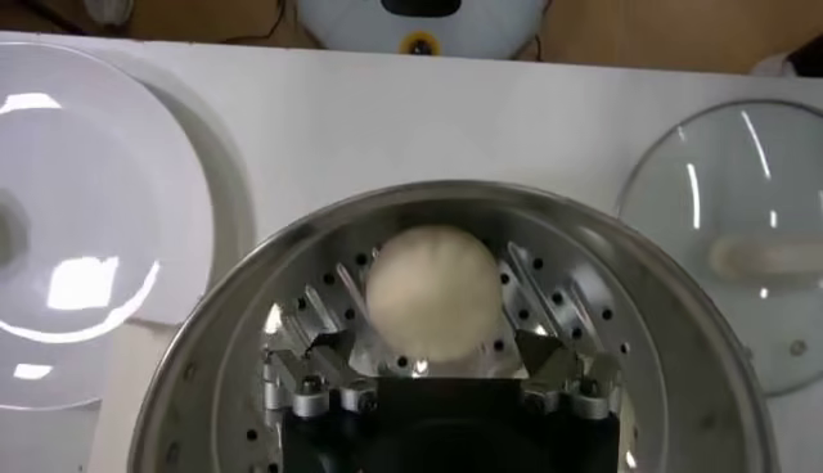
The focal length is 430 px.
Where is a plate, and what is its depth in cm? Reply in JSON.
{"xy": [117, 258], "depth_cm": 39.2}
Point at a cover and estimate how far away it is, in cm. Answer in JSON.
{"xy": [733, 243], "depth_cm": 37.8}
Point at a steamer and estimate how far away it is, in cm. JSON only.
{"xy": [230, 372], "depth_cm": 24.5}
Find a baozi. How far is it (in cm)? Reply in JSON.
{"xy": [434, 294], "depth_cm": 20.9}
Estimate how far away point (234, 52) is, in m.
0.394
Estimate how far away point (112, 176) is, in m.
0.388
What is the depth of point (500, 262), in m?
0.256
